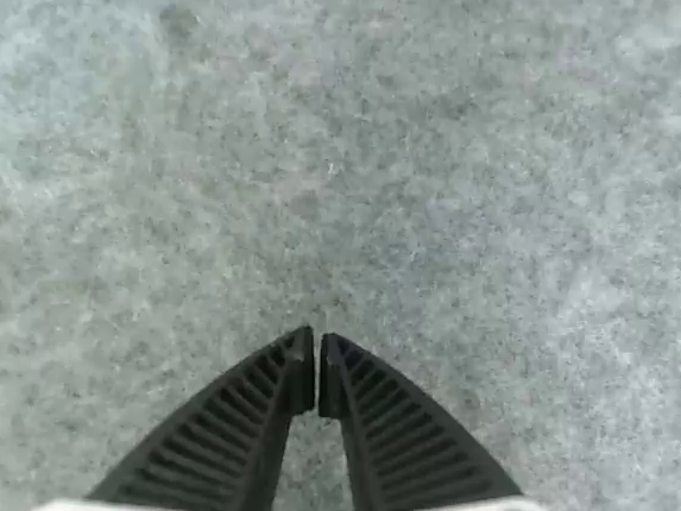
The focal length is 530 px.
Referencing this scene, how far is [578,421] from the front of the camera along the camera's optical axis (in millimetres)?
134

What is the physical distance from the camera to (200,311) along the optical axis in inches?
5.30

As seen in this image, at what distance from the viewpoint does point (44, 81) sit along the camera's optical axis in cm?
14.1

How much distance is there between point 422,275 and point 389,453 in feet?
0.189

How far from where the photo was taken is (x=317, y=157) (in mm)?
139

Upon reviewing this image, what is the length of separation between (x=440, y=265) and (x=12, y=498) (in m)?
0.118

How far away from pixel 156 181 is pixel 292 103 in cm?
4.0

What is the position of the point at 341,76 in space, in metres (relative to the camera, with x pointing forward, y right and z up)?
(0.142, 0.000, 0.047)

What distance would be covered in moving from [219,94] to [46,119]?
44 millimetres

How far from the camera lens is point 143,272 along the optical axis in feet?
0.444

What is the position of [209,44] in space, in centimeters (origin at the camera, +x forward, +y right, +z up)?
(14.2, -3.4, 5.5)

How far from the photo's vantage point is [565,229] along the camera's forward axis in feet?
0.456

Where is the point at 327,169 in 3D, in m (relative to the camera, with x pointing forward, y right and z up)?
(0.139, -0.003, 0.022)

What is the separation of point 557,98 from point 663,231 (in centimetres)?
4.5

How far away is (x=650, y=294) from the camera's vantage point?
13.7cm

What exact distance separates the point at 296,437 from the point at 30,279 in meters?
0.076

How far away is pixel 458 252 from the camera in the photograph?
0.138m

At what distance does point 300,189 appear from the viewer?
13.8 centimetres
